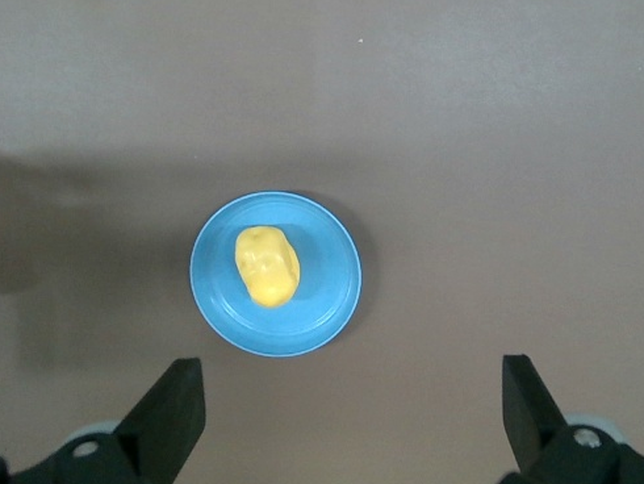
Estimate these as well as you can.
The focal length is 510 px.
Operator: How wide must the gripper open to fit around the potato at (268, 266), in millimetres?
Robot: Roughly 61 mm.
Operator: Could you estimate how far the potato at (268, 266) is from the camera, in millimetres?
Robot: 547 mm, roughly.
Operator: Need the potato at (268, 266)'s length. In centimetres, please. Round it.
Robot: Looks like 9 cm.
